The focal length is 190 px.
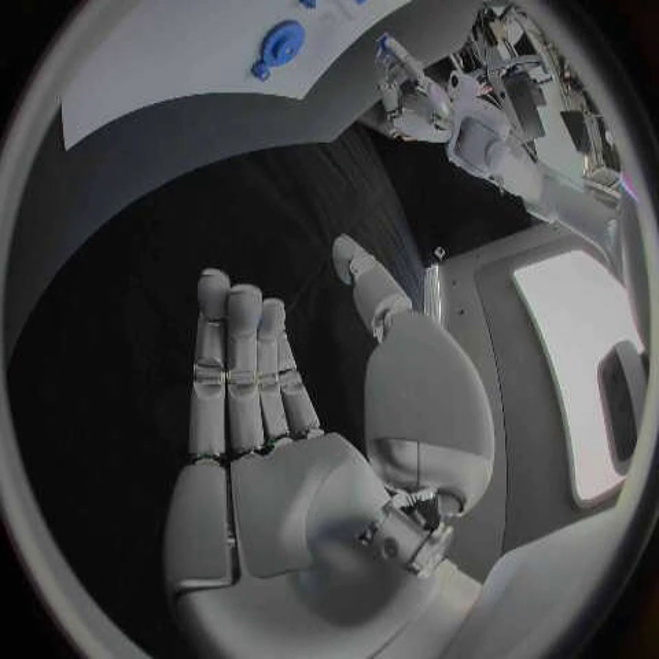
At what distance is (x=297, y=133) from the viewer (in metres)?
0.393

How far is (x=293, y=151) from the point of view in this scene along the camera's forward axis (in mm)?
906

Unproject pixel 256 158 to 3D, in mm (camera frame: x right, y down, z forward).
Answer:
(-327, -657, 710)

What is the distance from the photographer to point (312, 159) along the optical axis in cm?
103.8

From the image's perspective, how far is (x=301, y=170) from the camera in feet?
3.102

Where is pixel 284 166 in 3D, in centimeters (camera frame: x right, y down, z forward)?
(-21.4, -70.8, 84.7)

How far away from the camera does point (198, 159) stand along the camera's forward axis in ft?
0.721

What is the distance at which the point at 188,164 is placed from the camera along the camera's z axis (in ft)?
0.681

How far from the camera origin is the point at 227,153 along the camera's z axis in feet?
0.884

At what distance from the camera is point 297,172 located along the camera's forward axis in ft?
3.012

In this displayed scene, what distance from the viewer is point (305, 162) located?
979mm

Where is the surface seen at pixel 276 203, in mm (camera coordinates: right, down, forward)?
(-227, -479, 790)
